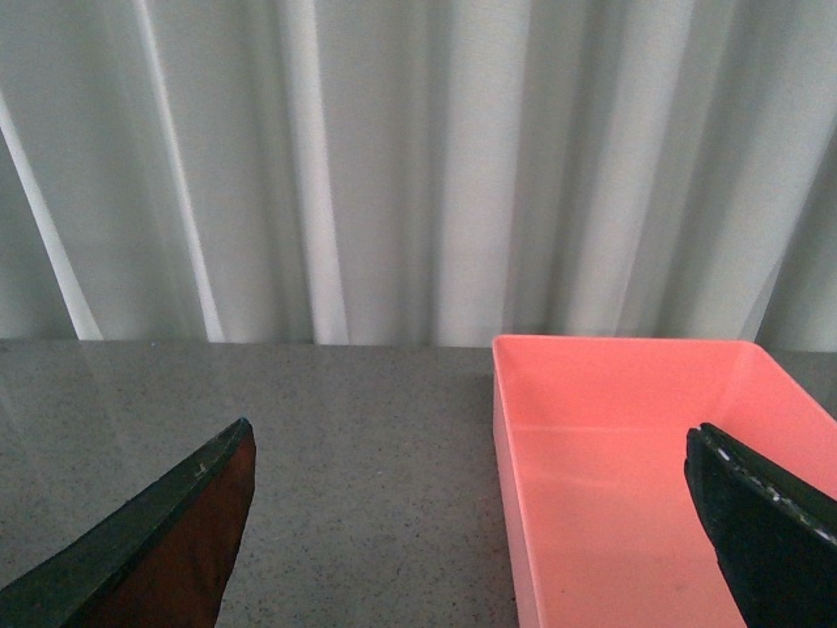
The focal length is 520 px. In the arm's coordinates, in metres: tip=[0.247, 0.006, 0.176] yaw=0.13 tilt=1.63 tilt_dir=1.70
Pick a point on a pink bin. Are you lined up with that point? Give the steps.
Pink bin: at (611, 548)
Spot straight below the gripper: below the picture
Offset right in the picture: about 0.139 m
Offset up in the picture: about 0.206 m
Picture right, in the arm's axes = (cos(yaw), sin(yaw)) = (cos(0.13), sin(0.13)) = (0.992, 0.130)
Picture up, in the arm's axes = (-sin(yaw), cos(yaw)) = (-0.130, 0.992)
Move = offset right * picture right + offset up * picture up = 0.139 * (0.992, 0.130) + 0.206 * (-0.130, 0.992) = (0.111, 0.222) m
Target = tip + move = (0.247, 0.006) + (0.111, 0.222) = (0.358, 0.228) m
Length of the move = sqrt(0.111^2 + 0.222^2) = 0.248 m
Lined up (within 0.02 m)? 0.248 >= 0.02, so no
